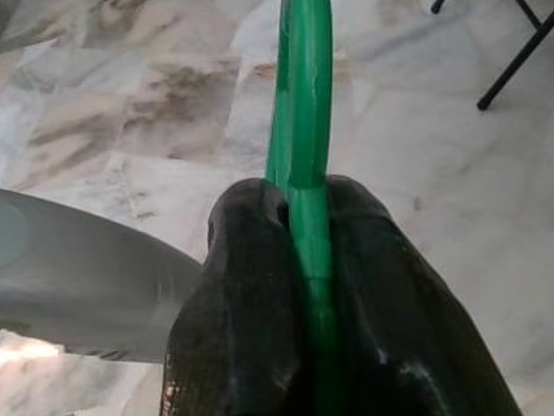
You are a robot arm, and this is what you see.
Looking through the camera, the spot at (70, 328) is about 11.2 in away.
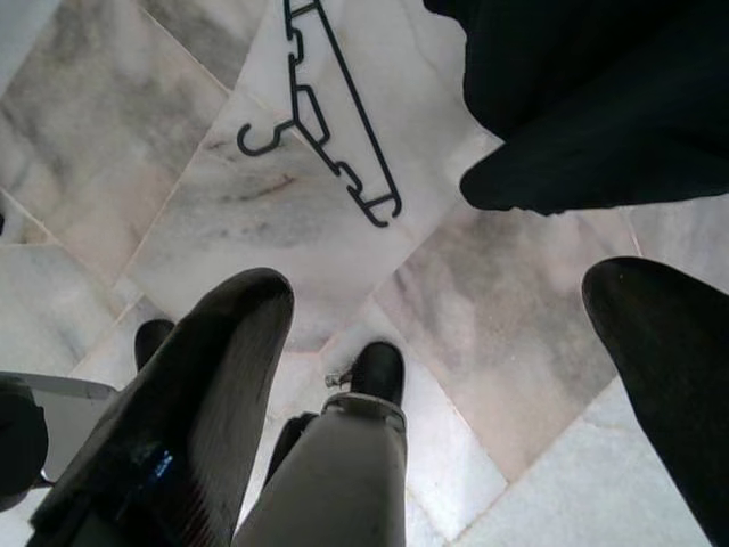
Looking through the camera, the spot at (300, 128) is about 25.1 in away.
